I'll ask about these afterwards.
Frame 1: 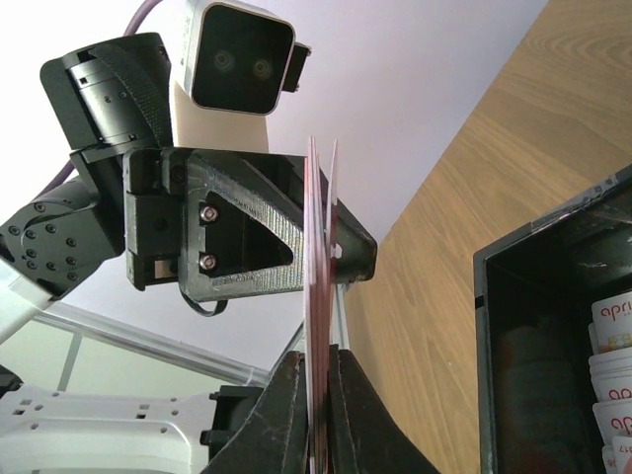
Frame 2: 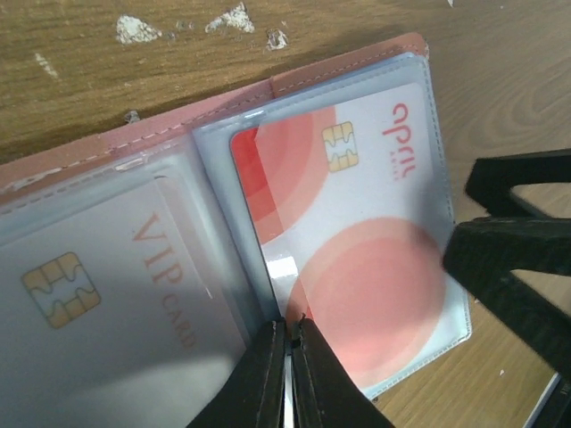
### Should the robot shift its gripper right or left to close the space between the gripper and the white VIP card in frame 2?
left

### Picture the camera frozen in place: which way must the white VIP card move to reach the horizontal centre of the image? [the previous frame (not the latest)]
left

